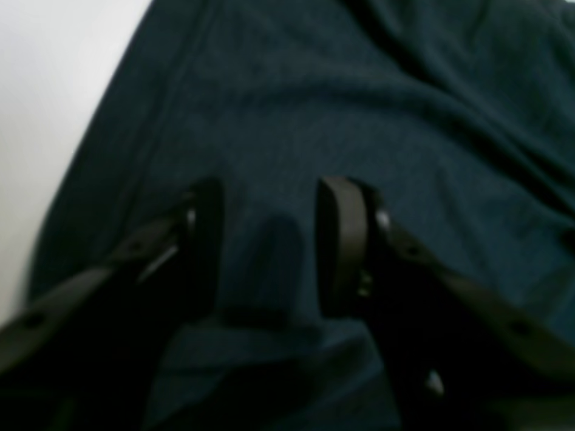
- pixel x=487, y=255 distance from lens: 7.2 inches
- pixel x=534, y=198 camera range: 8.1 inches
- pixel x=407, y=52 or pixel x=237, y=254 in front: Pixel x=237, y=254
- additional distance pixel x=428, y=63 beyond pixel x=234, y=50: 1.7 inches
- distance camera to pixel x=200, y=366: 4.4 inches
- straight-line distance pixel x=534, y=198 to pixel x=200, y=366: 8.3 inches
